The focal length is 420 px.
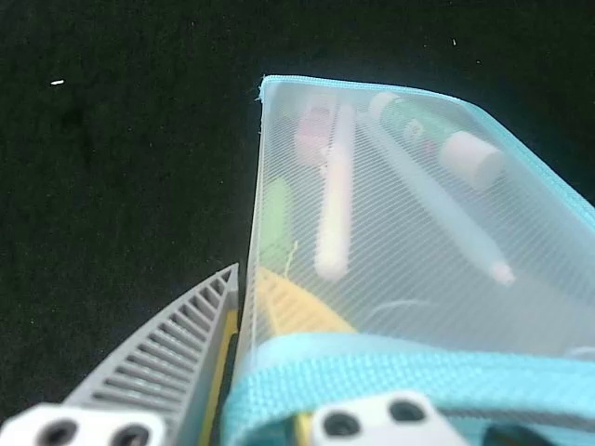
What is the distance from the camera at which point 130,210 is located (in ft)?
0.83

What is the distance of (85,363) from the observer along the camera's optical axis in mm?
244

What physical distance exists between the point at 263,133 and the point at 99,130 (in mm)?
101

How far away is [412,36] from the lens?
266 mm

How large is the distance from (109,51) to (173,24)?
0.04 m

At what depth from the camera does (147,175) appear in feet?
0.84

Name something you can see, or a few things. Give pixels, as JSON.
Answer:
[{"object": "white-capped tube", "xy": [437, 135]}, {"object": "cream stick", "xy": [337, 195]}, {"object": "pale pen", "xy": [446, 209]}]

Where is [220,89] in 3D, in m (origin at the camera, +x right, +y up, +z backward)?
(-0.041, 0.079, -0.262)

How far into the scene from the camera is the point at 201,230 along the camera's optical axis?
25.2 cm

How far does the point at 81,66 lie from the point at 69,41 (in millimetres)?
19

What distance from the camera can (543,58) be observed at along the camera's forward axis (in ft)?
0.87

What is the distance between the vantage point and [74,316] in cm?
24.7

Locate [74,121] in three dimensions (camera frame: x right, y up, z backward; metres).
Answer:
(-0.130, 0.059, -0.260)

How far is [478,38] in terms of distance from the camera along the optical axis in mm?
265

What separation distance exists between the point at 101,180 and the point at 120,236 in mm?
36
